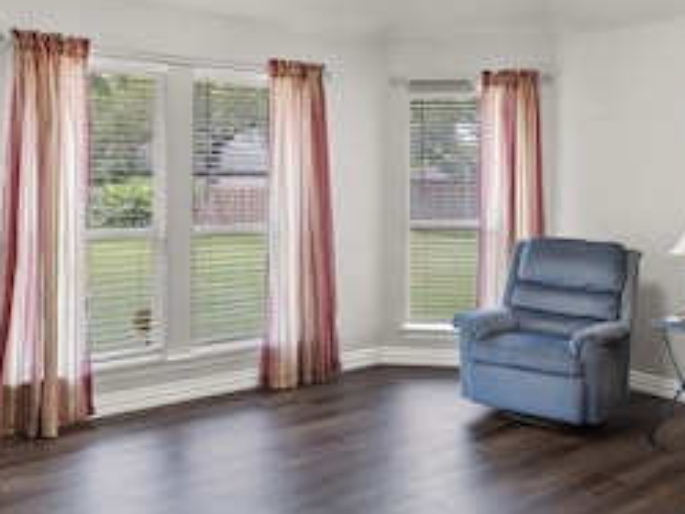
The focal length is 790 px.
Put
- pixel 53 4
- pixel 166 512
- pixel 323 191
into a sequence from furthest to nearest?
pixel 323 191 → pixel 53 4 → pixel 166 512

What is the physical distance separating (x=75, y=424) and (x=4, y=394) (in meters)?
0.45

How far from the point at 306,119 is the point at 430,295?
161cm

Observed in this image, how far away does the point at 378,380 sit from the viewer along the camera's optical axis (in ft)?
17.8

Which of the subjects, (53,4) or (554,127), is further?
(554,127)

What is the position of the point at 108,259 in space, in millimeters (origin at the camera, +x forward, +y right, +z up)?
(4679, -1394, -7)

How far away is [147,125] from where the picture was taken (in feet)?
15.6

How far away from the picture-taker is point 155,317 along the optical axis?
4.89m

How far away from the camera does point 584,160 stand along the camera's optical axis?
5408 mm

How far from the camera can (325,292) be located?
5.37 meters

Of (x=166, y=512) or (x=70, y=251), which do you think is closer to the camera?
(x=166, y=512)

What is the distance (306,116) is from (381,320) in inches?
64.3

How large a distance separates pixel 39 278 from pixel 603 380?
3039mm

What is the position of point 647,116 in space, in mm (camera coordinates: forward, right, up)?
(5077, 1948, 909)

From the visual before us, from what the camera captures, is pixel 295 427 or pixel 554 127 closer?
pixel 295 427

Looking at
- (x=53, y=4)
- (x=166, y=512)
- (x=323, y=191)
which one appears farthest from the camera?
(x=323, y=191)

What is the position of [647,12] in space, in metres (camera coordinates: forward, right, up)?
(4.89, 1.89, 1.53)

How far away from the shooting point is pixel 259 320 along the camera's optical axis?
5.34 metres

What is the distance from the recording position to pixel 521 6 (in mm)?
5155

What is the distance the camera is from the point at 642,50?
5.06 meters

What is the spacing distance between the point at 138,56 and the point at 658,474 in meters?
3.54

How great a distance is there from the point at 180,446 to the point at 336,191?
2184mm

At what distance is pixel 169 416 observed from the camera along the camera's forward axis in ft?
15.2
